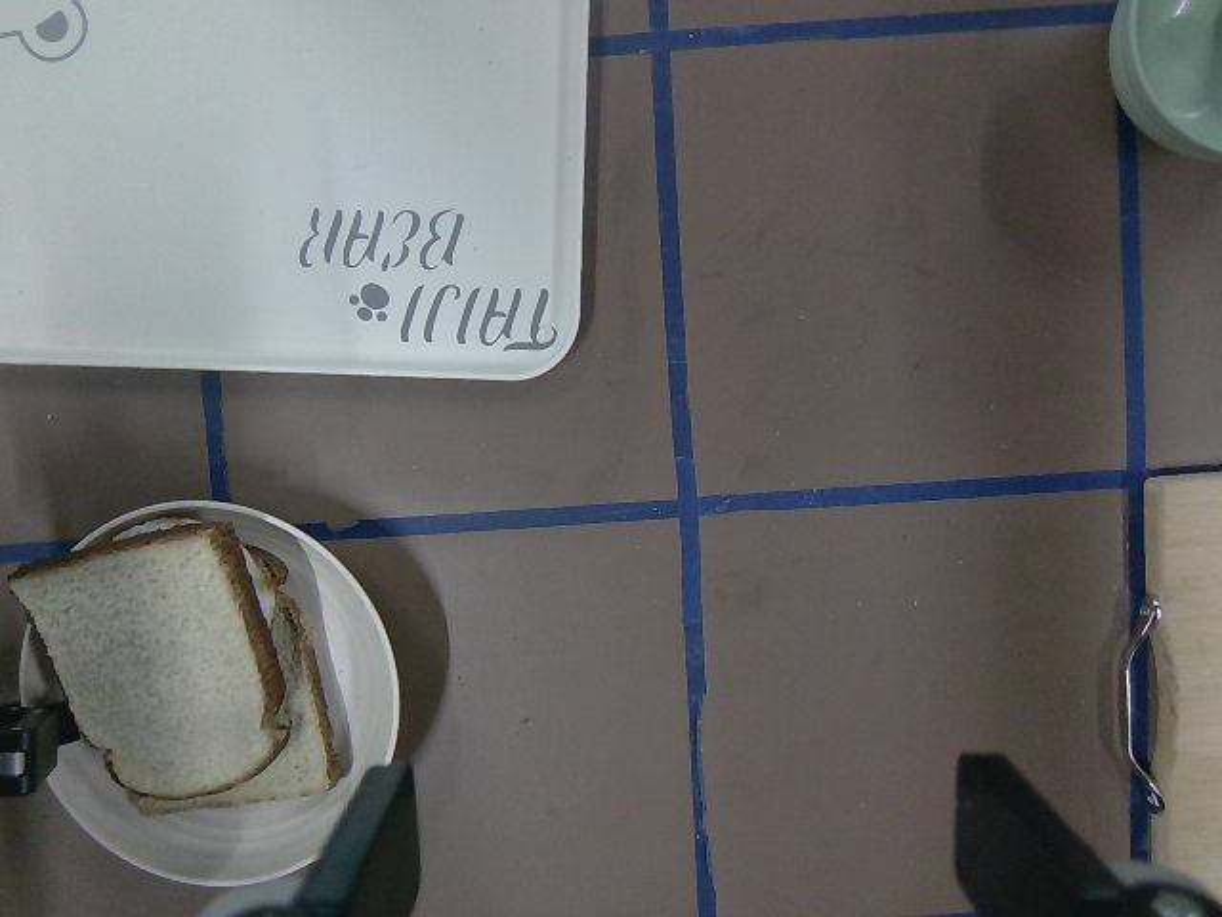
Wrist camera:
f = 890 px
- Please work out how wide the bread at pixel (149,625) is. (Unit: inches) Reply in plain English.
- The bread at pixel (149,625) has a width of 4.1 inches.
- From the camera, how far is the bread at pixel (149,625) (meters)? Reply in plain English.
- Looking through the camera, the bread at pixel (149,625) is about 0.428 meters away.
